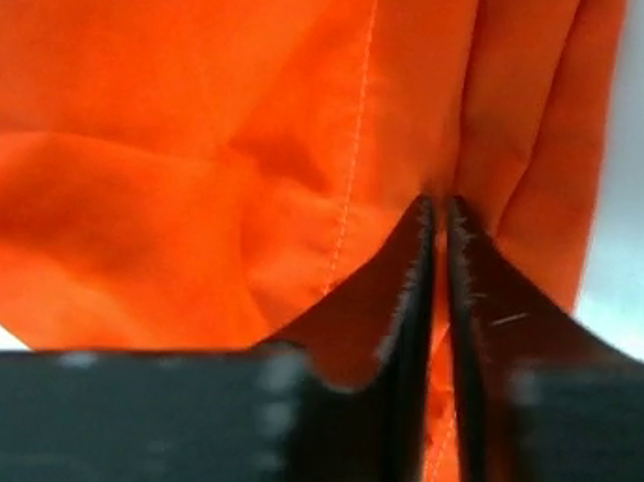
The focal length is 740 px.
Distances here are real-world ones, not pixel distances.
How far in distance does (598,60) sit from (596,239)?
36mm

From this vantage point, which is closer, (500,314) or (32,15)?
(500,314)

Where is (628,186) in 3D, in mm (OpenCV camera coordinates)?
(58, -10, 131)

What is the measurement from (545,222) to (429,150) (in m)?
0.03

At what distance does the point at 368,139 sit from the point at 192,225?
0.224 feet

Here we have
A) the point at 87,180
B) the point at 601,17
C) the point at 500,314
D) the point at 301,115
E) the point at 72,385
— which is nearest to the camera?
the point at 72,385

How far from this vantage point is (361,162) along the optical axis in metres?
0.15

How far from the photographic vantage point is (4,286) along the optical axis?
0.774 ft

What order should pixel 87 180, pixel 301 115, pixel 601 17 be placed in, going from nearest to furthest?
pixel 601 17, pixel 301 115, pixel 87 180

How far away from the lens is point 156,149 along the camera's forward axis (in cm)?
20.1

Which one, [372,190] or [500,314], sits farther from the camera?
[372,190]

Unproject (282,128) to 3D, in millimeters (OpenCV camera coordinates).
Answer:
(-9, -26, 169)

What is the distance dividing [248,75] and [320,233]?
0.134ft

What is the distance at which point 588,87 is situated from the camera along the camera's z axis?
0.421ft

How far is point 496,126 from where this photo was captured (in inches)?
5.31

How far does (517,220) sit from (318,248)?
0.05 metres

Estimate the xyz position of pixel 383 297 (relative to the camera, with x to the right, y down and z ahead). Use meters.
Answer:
(0.008, 0.007, 0.096)

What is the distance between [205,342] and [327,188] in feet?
0.21

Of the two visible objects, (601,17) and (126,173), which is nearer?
(601,17)

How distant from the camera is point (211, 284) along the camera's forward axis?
0.20 meters

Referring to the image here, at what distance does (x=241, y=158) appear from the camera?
18.2 cm

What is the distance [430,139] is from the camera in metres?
0.14

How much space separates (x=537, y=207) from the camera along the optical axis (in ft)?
0.46
